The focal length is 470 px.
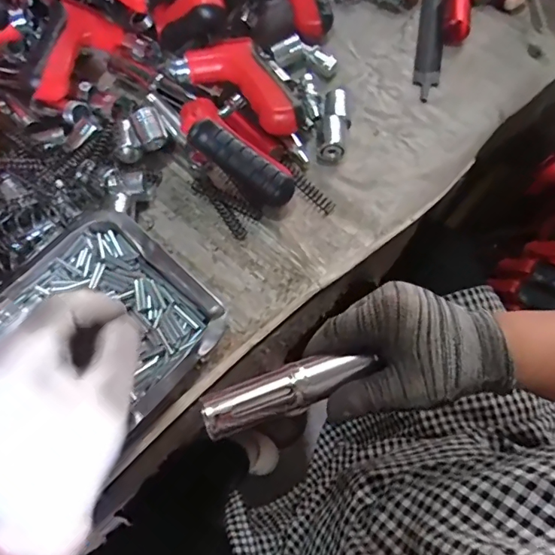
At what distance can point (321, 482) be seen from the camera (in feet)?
1.876

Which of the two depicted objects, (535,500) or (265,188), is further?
(265,188)

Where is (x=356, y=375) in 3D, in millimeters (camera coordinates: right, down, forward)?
(52, 65, 313)

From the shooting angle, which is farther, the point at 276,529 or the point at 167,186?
the point at 276,529

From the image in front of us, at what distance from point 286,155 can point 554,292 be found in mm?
395

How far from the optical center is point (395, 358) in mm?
297

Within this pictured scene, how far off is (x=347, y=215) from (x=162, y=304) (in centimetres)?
18.8

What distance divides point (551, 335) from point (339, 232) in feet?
0.639

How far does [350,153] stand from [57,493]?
376 mm

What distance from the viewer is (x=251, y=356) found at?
0.400m

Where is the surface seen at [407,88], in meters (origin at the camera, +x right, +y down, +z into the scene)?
(0.138, -0.200, 0.501)

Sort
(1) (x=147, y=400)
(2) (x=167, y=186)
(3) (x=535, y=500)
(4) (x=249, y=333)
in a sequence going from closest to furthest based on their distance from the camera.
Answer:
(3) (x=535, y=500)
(1) (x=147, y=400)
(4) (x=249, y=333)
(2) (x=167, y=186)

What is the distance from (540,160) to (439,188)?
1.059 ft

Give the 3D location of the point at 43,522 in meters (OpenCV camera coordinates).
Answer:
(-0.111, 0.116, 0.225)

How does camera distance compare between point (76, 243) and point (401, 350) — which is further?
point (76, 243)

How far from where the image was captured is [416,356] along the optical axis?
28.8 cm

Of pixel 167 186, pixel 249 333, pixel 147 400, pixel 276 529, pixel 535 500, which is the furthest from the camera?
pixel 276 529

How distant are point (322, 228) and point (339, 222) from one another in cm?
1.9

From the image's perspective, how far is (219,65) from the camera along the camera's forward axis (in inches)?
18.02

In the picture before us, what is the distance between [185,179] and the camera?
47.7 cm

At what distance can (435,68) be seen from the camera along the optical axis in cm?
50.3

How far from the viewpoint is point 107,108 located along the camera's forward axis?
48.7 cm

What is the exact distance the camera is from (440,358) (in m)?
0.285
